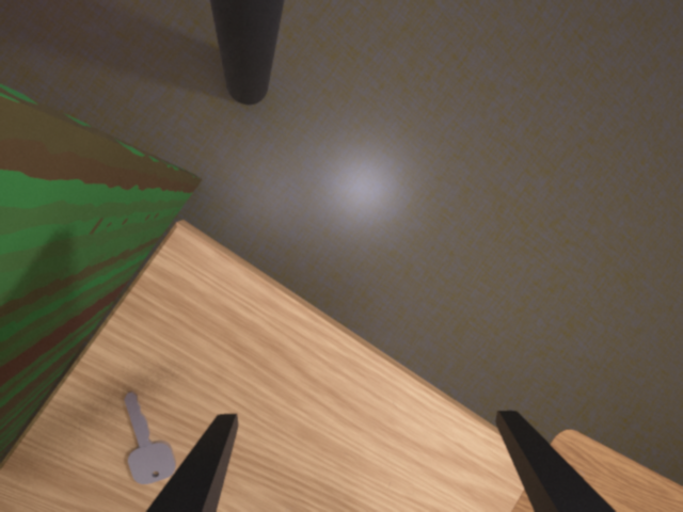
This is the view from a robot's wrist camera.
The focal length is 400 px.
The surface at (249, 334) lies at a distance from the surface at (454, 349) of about 36.6 inches.
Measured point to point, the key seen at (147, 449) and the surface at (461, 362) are 38.3 inches apart.
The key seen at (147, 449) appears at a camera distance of 9.0 inches.
